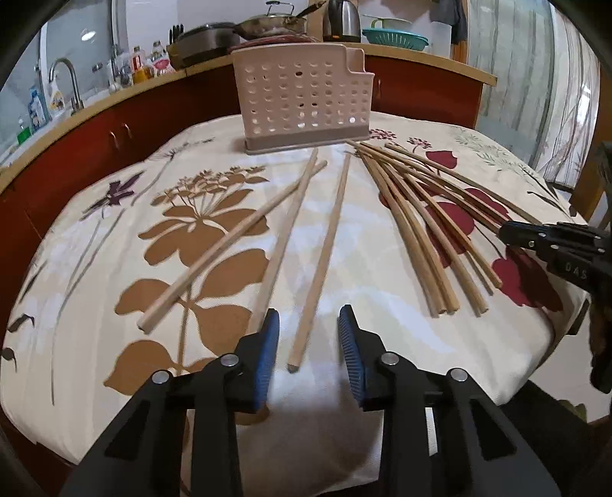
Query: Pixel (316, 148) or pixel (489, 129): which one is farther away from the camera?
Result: Pixel (489, 129)
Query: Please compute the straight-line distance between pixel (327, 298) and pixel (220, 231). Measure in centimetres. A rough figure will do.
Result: About 11 centimetres
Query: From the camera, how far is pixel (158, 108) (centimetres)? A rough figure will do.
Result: About 62 centimetres
